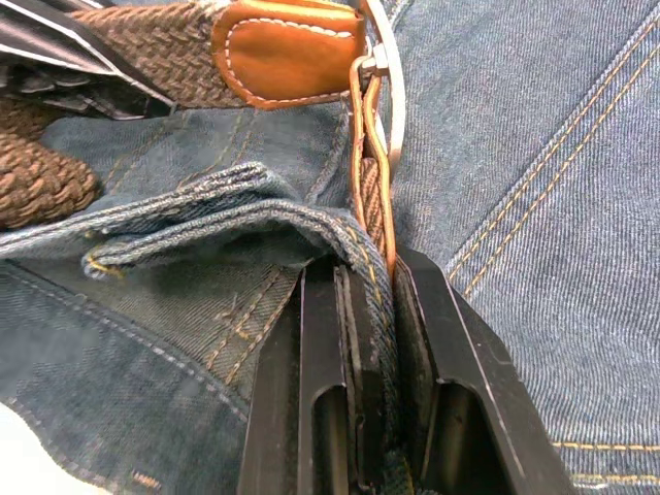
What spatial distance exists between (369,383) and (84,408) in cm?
8.7

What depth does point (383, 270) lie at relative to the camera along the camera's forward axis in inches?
2.89

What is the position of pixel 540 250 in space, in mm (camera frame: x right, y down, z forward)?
(54, 2, 103)

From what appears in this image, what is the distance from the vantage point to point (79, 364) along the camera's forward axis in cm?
11.1

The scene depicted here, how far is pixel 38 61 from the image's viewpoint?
107 millimetres

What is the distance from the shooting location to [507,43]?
13.5cm

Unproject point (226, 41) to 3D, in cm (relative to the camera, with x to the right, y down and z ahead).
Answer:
(-2.7, -5.2, 10.4)

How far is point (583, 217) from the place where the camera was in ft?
0.345

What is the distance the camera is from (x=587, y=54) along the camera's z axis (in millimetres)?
126

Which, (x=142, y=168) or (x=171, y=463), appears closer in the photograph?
(x=171, y=463)

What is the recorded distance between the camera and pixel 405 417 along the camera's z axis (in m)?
0.068

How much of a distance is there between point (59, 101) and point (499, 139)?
13.2 cm

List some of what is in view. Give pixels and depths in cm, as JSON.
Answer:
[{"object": "buckle", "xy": [375, 62], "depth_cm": 9.2}]

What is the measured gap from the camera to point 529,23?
0.136m

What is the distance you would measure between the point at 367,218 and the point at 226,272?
47mm

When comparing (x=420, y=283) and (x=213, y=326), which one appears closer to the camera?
(x=420, y=283)

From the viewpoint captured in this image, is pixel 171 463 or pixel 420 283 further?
pixel 171 463
